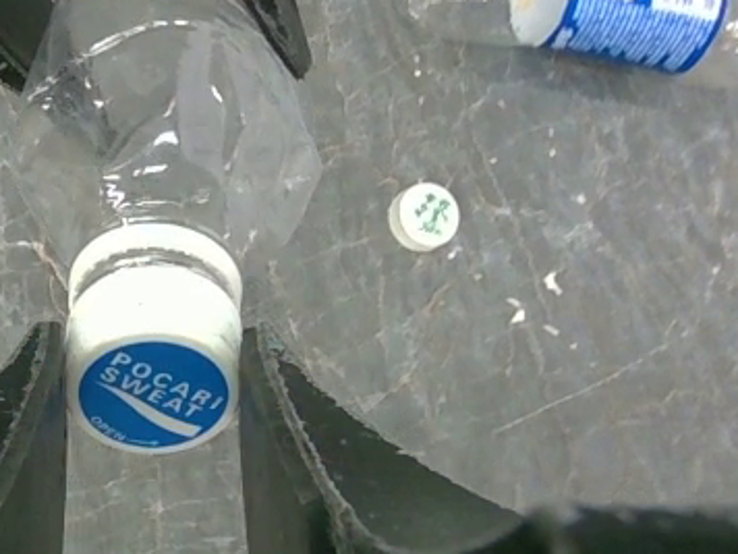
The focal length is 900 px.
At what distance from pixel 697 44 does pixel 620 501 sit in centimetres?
21.2

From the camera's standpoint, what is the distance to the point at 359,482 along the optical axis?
0.278 ft

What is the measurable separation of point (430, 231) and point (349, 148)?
0.174 ft

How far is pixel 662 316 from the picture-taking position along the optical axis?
473mm

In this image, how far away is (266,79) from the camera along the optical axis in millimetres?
186

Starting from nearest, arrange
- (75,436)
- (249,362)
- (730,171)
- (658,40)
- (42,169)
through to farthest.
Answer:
(249,362)
(42,169)
(75,436)
(658,40)
(730,171)

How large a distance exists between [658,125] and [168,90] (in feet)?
1.227

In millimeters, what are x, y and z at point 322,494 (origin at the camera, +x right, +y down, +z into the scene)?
(-4, 19, 80)

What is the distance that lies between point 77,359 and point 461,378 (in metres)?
0.309

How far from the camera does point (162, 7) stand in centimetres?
17.9

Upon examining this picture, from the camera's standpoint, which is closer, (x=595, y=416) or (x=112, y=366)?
(x=112, y=366)

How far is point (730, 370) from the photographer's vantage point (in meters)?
0.483

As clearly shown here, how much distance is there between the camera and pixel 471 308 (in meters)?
0.434

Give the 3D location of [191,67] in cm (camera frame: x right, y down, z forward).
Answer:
(-3.5, -4.1, 17.1)

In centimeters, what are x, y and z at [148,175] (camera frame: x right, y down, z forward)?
(-4.1, -1.9, 16.1)

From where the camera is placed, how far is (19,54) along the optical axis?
0.201m

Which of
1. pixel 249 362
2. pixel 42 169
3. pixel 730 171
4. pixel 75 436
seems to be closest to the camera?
pixel 249 362

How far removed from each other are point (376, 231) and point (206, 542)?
0.516 ft

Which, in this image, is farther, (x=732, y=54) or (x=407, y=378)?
(x=732, y=54)

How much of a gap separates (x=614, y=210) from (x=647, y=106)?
0.061m

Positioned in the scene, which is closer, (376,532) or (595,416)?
(376,532)

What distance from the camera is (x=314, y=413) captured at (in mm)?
104

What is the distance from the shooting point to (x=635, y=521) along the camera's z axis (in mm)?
38
